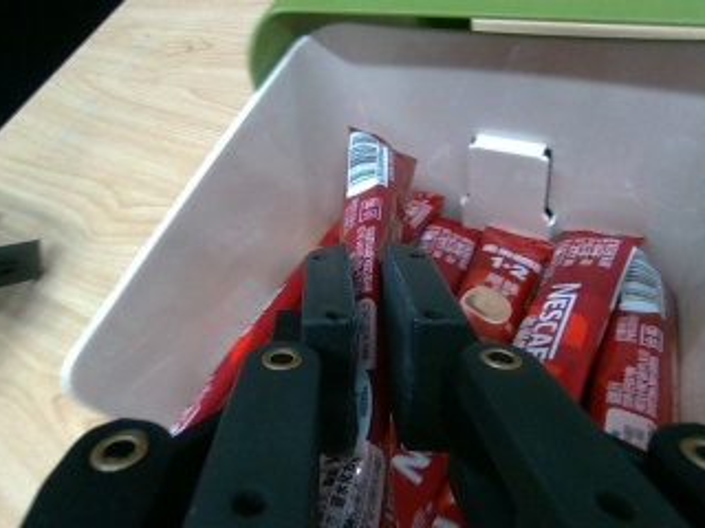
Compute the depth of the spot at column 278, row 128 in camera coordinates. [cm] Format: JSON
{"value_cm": 15.1}
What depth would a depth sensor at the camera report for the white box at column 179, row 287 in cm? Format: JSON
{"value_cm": 13.3}
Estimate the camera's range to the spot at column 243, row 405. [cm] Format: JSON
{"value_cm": 6.1}
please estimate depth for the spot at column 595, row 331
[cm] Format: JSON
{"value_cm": 13.6}
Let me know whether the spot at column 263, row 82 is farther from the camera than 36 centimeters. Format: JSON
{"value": false}
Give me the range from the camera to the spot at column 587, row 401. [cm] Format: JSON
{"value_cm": 12.4}
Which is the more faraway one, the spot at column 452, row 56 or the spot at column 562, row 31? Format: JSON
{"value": "spot at column 452, row 56"}
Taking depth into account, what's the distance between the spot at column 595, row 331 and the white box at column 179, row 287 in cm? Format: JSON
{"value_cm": 11.6}
